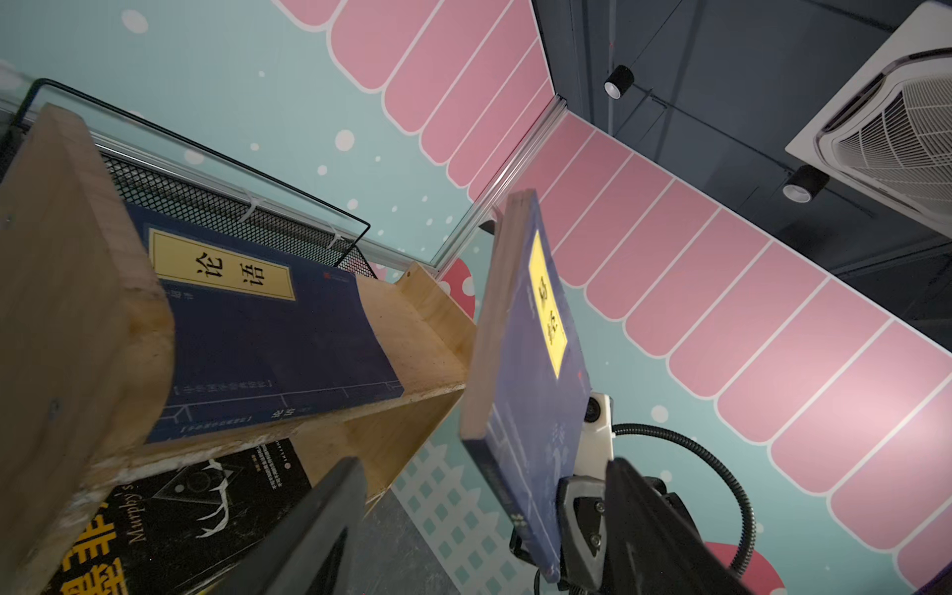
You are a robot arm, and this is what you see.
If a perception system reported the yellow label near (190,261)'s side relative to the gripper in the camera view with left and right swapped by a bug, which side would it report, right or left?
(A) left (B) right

B

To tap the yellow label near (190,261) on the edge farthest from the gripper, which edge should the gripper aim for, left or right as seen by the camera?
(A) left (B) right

A

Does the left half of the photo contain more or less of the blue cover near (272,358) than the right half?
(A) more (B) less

A

